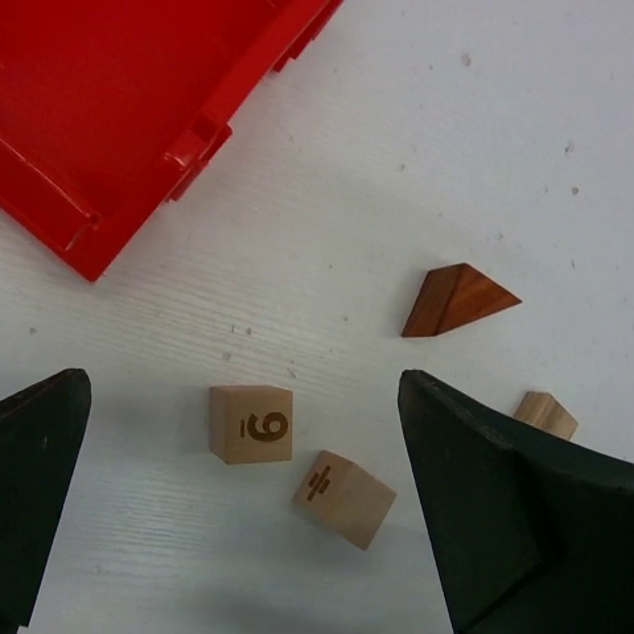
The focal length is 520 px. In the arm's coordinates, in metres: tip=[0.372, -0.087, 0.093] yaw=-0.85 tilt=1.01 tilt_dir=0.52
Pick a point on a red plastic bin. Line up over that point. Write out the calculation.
Red plastic bin: at (87, 118)
Going straight down, the gripper lands at: (183, 400)
Gap right in the image ≈ -0.048 m
Gap up in the image ≈ 0.122 m
Image right, in the arm's axes = (cos(yaw), sin(yaw)) = (cos(-0.85), sin(-0.85)) = (0.660, -0.751)
Image up, in the arm's axes = (-sin(yaw), cos(yaw)) = (0.751, 0.660)
Move = gap right × image right + gap up × image up = -0.048 × (0.660, -0.751) + 0.122 × (0.751, 0.660) = (0.060, 0.117) m
New position = tip + move = (0.372, -0.087) + (0.060, 0.117) = (0.432, 0.030) m
Distance to move = √(0.060² + 0.117²) = 0.131 m
Lined up before the move (within 0.02 m)? 0.131 ≥ 0.02, so no
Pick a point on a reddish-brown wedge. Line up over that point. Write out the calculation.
Reddish-brown wedge: at (458, 300)
Going straight down, the gripper lands at: (183, 400)
Gap right in the image ≈ 0.130 m
Gap up in the image ≈ 0.050 m
Image right, in the arm's axes = (cos(yaw), sin(yaw)) = (cos(-0.85), sin(-0.85)) = (0.660, -0.751)
Image up, in the arm's axes = (-sin(yaw), cos(yaw)) = (0.751, 0.660)
Move = gap right × image right + gap up × image up = 0.130 × (0.660, -0.751) + 0.050 × (0.751, 0.660) = (0.123, -0.065) m
New position = tip + move = (0.372, -0.087) + (0.123, -0.065) = (0.495, -0.152) m
Distance to move = √(0.123² + (-0.065)²) = 0.139 m
Lined up before the move (within 0.02 m)? 0.139 ≥ 0.02, so no
